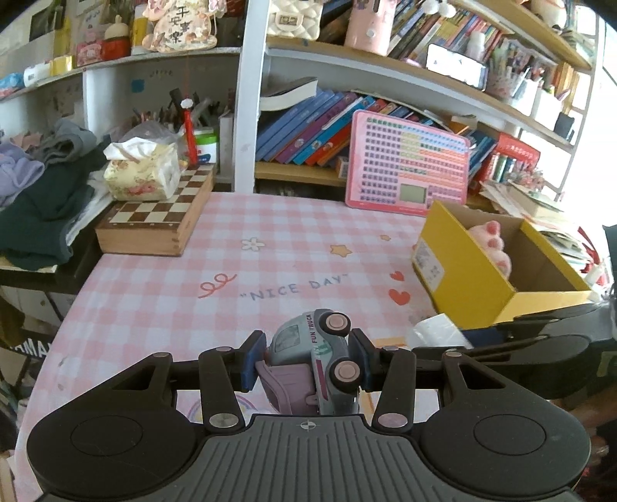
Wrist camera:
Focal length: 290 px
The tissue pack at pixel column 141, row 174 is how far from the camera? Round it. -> ~38 centimetres.
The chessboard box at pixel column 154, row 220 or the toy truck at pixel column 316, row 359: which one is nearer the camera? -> The toy truck.
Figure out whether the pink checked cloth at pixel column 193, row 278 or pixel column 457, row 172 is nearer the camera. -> The pink checked cloth at pixel column 193, row 278.
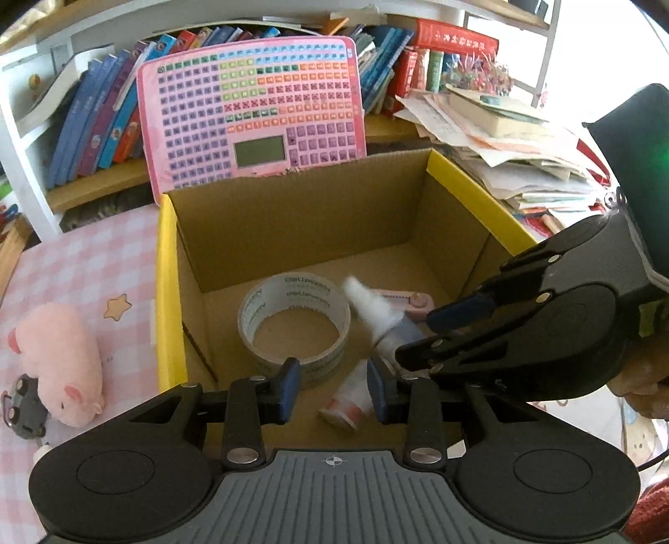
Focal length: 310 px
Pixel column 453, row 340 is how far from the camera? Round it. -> ~15 centimetres.
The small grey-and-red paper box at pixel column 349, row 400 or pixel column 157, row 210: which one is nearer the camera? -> The small grey-and-red paper box at pixel column 349, row 400.
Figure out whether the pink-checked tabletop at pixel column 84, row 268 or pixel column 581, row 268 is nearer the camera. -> Pixel column 581, row 268.
